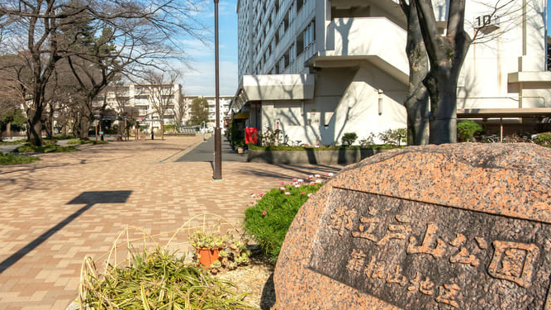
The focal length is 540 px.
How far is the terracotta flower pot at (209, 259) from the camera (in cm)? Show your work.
Edges: (196, 249), (221, 249)
Actual size ≈ 25.4 cm
Size in the image = 221 − 196 = 25 px
Distance from the camera = focal length × actual size / size in the image = 540 × 25.4 / 25 = 548.6 cm
